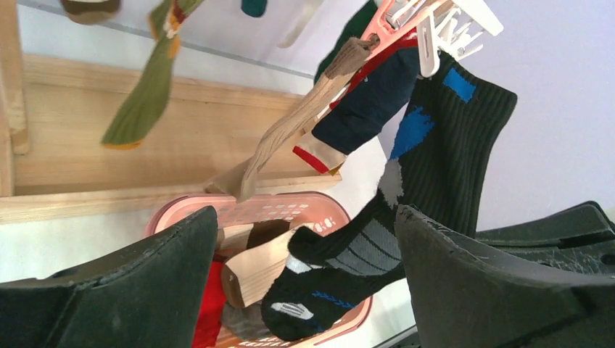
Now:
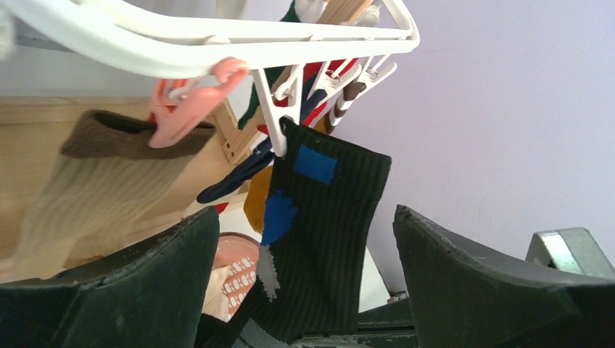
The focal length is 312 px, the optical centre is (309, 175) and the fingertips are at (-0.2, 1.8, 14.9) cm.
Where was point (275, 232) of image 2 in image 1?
[407, 144]
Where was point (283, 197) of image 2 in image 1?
[421, 114]
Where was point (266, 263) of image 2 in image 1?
[393, 174]
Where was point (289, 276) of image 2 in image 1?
[415, 183]
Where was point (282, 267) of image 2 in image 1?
[409, 175]
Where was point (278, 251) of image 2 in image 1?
[408, 160]
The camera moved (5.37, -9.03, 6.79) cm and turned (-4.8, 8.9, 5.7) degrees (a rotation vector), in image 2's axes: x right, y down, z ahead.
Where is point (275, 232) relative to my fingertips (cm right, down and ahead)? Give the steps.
Match in image 1: (407, 144)
Lens distortion: small
Corrected for the turn = (407, 144) rotated by (4.8, -8.9, -5.7) degrees = (352, 112)
Disparity in y = 112 - 232 = -120 px
Pixels from centre = 112 - 175 = -63 px
Depth = (focal length × move down - pixels from centre × move ahead) / disparity = (312 × (-9.03) - (-63) × 6.79) / (-120) = (-2817.36 - (-427.77)) / (-120) = -2389.59 / (-120) = 19.9 cm
Right of the camera = (x - centre x) × depth / focal length = (275 - 309) × 19.9 / 312 = -2.2 cm
Down from the camera = (y - centre y) × depth / focal length = (232 - 175) × 19.9 / 312 = 3.6 cm
Offset = (right, down, depth) - fingertips = (-2.2, 3.6, 19.9) - (-0.2, 1.8, 14.9) = (-2.0, 1.8, 5.0) cm
Between the fingers? no
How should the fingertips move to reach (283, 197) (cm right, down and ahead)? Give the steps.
Match in image 1: (421, 114)
Lens distortion: small
Corrected for the turn = (421, 114) rotated by (4.8, -8.9, -5.7) degrees = (363, 81)
Disparity in y = 81 - 197 = -116 px
Pixels from centre = 81 - 175 = -94 px
Depth = (focal length × move down - pixels from centre × move ahead) / disparity = (312 × (-9.03) - (-94) × 6.79) / (-116) = (-2817.36 - (-638.26)) / (-116) = -2179.1 / (-116) = 18.8 cm
Right of the camera = (x - centre x) × depth / focal length = (283 - 309) × 18.8 / 312 = -1.6 cm
Down from the camera = (y - centre y) × depth / focal length = (197 - 175) × 18.8 / 312 = 1.3 cm
Offset = (right, down, depth) - fingertips = (-1.6, 1.3, 18.8) - (-0.2, 1.8, 14.9) = (-1.4, -0.5, 3.9) cm
Between the fingers? no
